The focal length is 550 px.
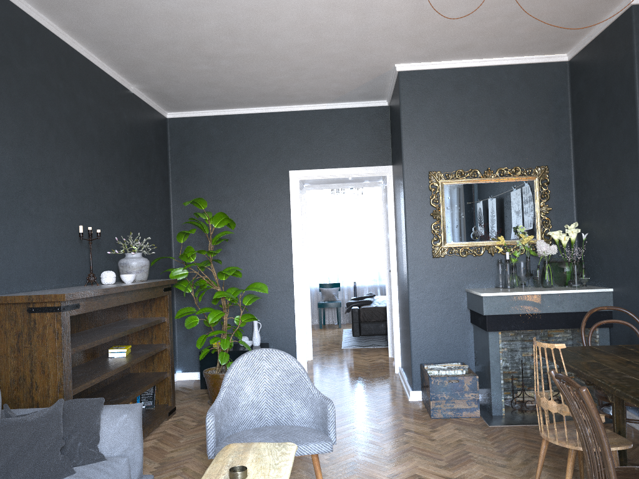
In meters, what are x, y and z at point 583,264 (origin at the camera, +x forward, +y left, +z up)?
(4.52, -2.15, -0.13)

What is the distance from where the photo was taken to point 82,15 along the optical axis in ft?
12.2

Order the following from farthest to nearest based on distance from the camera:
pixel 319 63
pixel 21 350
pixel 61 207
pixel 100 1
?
pixel 319 63 > pixel 61 207 > pixel 100 1 > pixel 21 350

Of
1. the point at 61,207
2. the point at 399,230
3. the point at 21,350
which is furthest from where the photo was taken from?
the point at 399,230

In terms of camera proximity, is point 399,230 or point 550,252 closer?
point 550,252

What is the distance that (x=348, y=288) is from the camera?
10614 millimetres

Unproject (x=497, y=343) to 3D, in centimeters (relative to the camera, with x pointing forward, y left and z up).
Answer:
(435, -140, -75)

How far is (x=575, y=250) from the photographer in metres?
4.54

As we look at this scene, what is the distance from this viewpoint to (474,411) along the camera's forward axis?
4319 millimetres

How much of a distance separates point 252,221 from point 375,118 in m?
1.78

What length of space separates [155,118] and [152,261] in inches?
59.9

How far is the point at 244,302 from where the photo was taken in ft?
16.8

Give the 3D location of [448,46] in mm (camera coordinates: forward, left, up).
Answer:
(4564, -1063, 1666)

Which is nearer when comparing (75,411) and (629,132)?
(75,411)

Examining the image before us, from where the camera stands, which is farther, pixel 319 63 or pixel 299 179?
pixel 299 179

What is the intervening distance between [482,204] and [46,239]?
3.49 meters

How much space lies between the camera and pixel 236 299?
4946 mm

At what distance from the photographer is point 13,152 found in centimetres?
333

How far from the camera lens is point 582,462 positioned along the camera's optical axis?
9.49 ft

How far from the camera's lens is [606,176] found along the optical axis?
428cm

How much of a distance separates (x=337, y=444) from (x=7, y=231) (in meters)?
2.52

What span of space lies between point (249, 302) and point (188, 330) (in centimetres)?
142

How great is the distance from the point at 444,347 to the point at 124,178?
3239 millimetres
